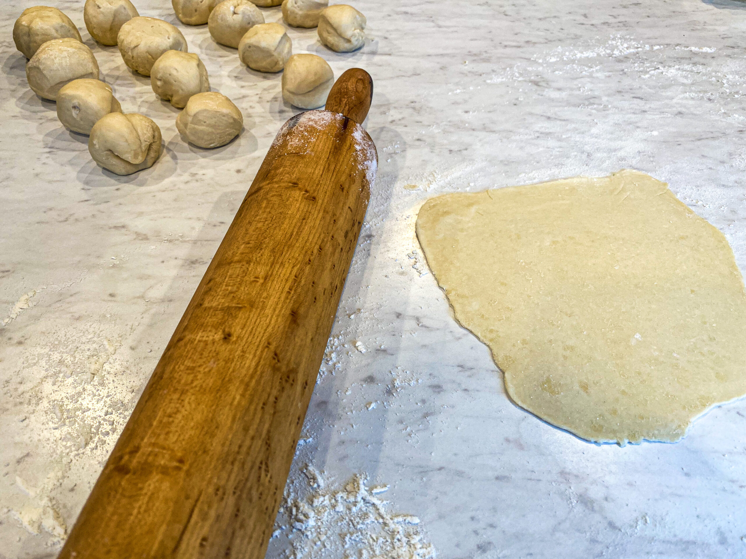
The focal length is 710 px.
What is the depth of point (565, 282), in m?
0.434
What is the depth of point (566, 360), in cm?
40.1
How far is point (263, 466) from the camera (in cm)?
31.5
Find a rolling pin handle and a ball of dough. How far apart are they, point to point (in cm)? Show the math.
Rolling pin handle: pixel (351, 95), depth ~ 46.8 cm
Ball of dough: pixel (124, 142), depth ~ 48.3 cm
Gap across the image ~ 15.8 cm
Depth gap = 48.3 - 46.8 = 1.5 cm
Distance = sqrt(gap across the image**2 + depth gap**2) = sqrt(15.8**2 + 1.5**2) = 15.9 cm
